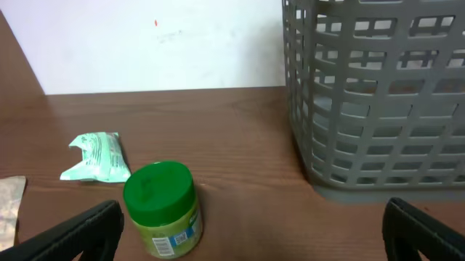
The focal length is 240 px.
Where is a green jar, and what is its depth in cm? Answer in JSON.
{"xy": [158, 194], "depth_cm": 21.9}
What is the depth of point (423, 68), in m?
0.173
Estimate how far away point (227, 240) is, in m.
0.267
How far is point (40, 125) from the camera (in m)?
0.511
